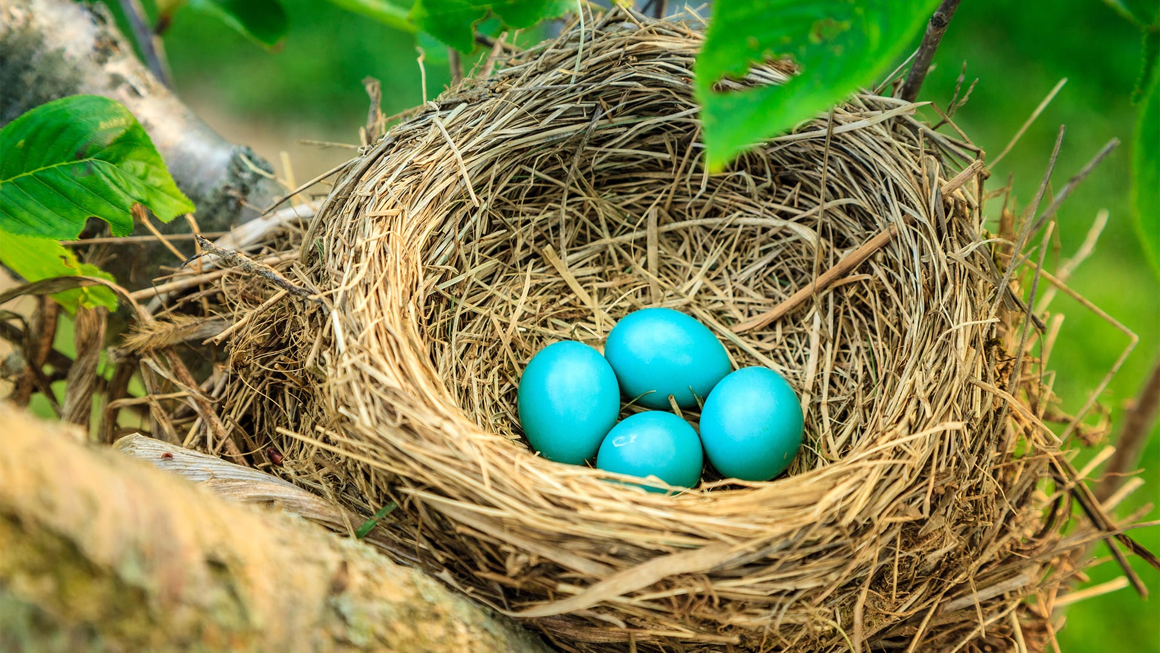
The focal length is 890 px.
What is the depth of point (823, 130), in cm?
18.8
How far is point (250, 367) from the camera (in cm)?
17.1
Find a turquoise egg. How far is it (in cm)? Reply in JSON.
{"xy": [665, 358], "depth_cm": 19.4}
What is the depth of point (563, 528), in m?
0.14
